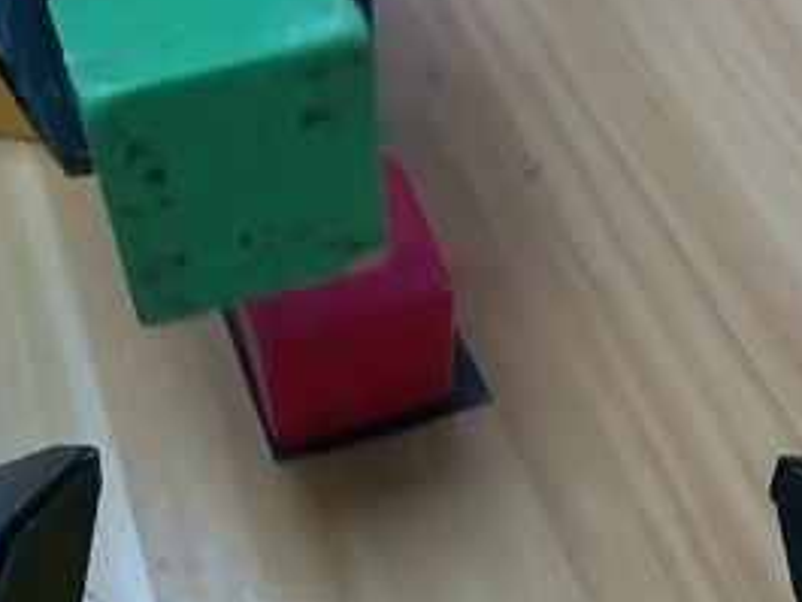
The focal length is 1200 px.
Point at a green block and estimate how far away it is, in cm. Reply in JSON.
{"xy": [216, 55], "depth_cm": 15.7}
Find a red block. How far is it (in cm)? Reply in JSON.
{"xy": [349, 352], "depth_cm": 23.5}
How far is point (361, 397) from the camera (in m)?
0.249
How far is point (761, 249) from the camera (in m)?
0.279
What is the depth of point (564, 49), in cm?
31.6
